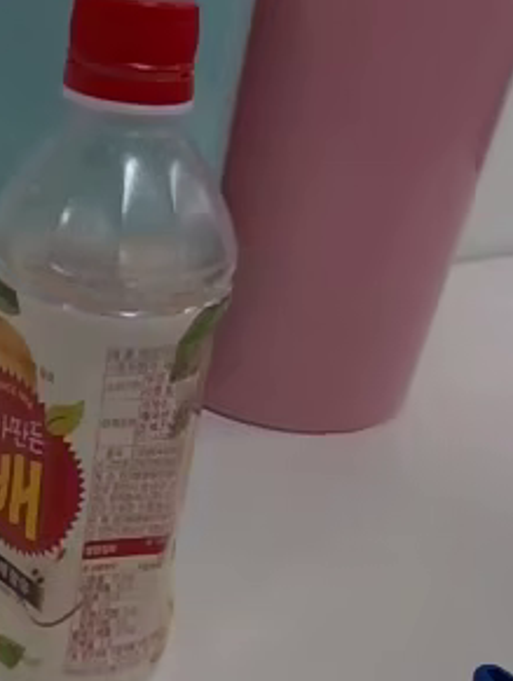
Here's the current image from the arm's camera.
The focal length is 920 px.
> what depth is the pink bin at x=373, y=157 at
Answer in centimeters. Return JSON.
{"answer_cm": 41.9}
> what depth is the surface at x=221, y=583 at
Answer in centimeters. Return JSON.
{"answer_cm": 35.4}
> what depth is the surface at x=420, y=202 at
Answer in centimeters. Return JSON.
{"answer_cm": 43.9}
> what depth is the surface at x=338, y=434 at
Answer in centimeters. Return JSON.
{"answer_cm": 48.5}
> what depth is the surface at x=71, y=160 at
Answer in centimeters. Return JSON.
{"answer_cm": 22.4}
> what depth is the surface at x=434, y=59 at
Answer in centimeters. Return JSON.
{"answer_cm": 40.4}
